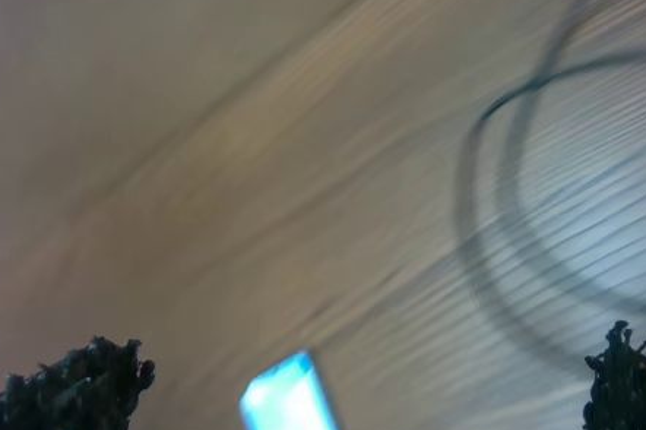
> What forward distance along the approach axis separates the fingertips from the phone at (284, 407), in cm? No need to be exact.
21 cm
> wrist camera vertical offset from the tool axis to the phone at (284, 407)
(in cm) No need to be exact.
25 cm down
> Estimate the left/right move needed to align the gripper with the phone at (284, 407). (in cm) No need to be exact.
7 cm left
